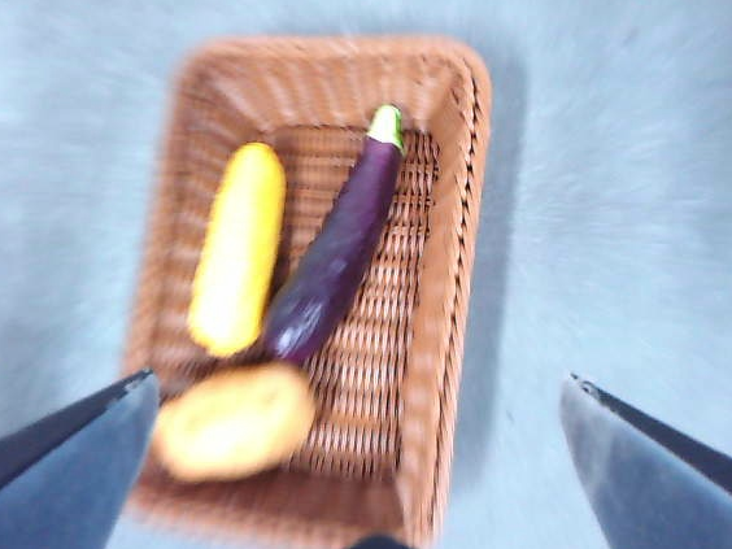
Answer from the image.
What is the direct line distance between the corn at (x=238, y=266) and the basket at (x=454, y=223), in mm? Leave out the unit.
Answer:
129
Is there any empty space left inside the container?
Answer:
Yes, there is.
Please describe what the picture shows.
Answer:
The picture shows a slightly blurred view from above of a woven basket holding three produce-like items on a pale blue-grey surface, with gripper fingers at the lower edges.
what is distance of the corn at (x=238, y=266) to the camera
Give it in mm. Leave out the unit.
Answer:
345
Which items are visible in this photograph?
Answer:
A woven basket, a purple eggplant, a long yellow item, a tan oval item and two gripper fingers are visible.
